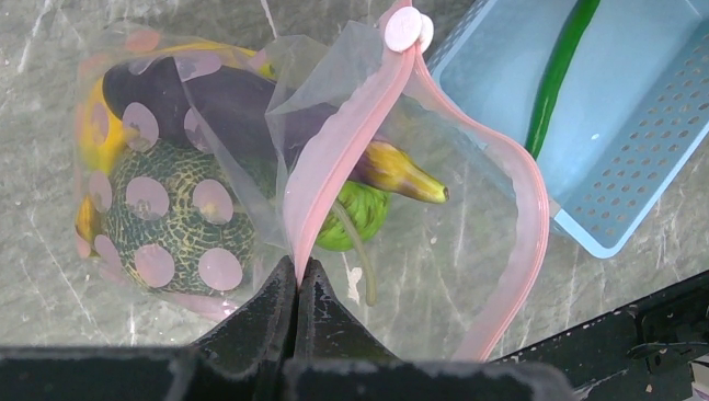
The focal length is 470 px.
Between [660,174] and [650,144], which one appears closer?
[660,174]

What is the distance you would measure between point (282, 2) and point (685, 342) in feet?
1.692

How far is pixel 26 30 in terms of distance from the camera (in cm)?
33.4

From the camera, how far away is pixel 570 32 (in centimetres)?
44.1

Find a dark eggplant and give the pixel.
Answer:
[210,98]

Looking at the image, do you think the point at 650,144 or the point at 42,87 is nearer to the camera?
the point at 42,87

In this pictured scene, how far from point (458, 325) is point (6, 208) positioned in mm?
393

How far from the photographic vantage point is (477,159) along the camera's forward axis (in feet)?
1.439

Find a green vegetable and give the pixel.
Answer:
[362, 215]

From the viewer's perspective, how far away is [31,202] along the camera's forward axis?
343 millimetres

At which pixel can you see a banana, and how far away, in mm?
[399, 171], 221 mm

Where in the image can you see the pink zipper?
(342, 155)

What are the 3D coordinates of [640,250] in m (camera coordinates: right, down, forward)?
(0.290, 0.051, 0.496)

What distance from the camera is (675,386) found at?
1.696 feet

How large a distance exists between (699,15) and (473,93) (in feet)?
0.822

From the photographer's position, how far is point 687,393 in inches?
20.57

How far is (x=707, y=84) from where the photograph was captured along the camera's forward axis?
1.404 ft

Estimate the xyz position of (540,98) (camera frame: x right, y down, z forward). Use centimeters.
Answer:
(16.8, -9.3, 44.1)

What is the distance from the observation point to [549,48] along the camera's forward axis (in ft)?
1.464

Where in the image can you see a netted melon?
(178, 219)

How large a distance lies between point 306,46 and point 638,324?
0.432 metres

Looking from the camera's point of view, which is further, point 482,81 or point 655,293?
point 655,293
